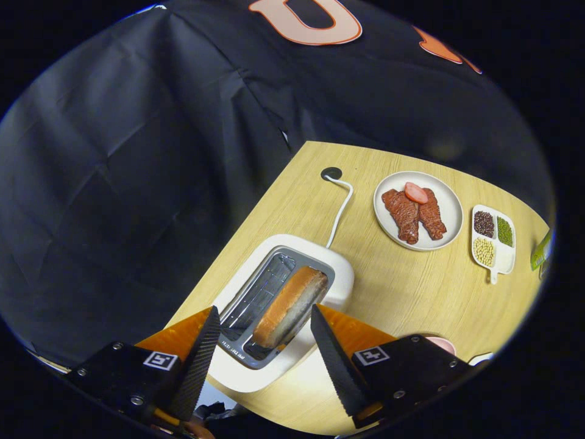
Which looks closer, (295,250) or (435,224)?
(295,250)

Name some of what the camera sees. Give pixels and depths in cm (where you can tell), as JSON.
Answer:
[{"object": "white round plate", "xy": [447, 201]}, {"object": "light wooden table", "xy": [404, 286], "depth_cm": 29.6}, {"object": "white toaster", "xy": [340, 274], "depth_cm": 18.6}, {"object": "pink round slice", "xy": [415, 192], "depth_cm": 36.2}, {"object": "dark round port", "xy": [331, 173], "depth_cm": 51.7}, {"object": "small white divided dish", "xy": [504, 259]}]

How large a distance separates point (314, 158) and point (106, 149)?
2.153 feet

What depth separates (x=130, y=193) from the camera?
49.7 cm

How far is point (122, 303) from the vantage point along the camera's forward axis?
20.47 inches

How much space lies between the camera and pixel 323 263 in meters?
0.200

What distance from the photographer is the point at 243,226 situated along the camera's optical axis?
1.639 ft

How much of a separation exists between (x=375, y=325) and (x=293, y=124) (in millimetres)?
874

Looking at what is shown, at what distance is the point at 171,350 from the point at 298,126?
95.0 centimetres

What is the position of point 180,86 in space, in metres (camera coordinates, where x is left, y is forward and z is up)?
(0.373, 0.477, 0.560)

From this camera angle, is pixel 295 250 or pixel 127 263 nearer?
pixel 295 250

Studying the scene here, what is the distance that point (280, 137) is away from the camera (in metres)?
0.839

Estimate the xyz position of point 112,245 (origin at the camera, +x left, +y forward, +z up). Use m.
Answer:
(0.610, 0.474, -0.096)

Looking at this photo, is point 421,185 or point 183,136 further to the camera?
point 183,136

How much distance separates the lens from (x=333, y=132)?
2.530 ft

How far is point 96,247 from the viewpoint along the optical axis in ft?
1.386

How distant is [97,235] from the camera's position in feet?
1.385

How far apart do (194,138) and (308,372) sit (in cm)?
85.3
